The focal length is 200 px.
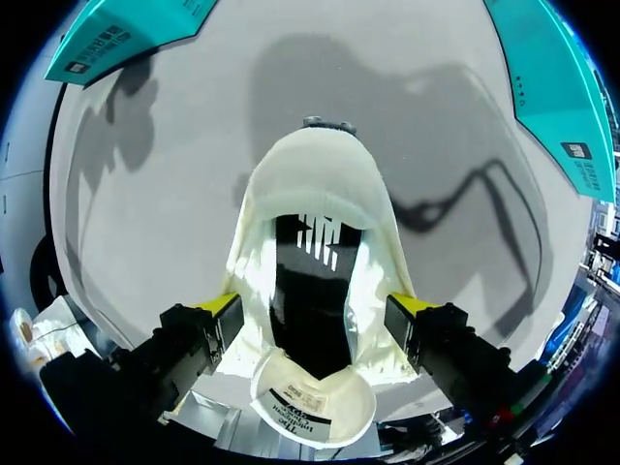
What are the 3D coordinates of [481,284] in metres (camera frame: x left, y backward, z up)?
(-0.215, -0.190, -0.078)

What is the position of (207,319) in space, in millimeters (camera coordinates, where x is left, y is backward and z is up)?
(43, -69, -39)

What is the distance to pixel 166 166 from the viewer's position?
0.173 meters

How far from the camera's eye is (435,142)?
159mm

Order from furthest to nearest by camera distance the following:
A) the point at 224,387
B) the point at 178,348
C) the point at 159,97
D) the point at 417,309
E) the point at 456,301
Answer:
the point at 224,387 → the point at 456,301 → the point at 159,97 → the point at 417,309 → the point at 178,348

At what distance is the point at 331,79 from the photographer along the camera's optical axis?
0.497ft

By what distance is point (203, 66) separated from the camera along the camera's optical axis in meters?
0.147

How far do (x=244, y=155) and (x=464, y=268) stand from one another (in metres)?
0.261

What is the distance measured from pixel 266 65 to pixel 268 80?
0.063 ft

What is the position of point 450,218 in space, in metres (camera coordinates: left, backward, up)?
(-0.138, -0.175, 0.005)

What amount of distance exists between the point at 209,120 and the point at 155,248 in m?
0.162

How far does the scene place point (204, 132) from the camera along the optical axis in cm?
16.5

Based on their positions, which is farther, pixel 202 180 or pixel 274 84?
pixel 202 180

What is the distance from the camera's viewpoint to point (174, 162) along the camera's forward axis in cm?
17.2

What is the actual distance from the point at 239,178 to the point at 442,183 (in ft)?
0.624

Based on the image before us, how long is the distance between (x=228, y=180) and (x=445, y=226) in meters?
0.214

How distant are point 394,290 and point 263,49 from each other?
23.2 centimetres

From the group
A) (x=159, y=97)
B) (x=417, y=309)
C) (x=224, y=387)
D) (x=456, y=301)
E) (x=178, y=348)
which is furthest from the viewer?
(x=224, y=387)

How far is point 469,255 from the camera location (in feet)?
0.598

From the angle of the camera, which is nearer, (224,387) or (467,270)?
(467,270)

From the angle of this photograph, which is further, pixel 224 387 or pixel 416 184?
pixel 224 387

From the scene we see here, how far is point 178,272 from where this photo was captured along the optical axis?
199mm

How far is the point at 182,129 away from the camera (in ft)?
0.537
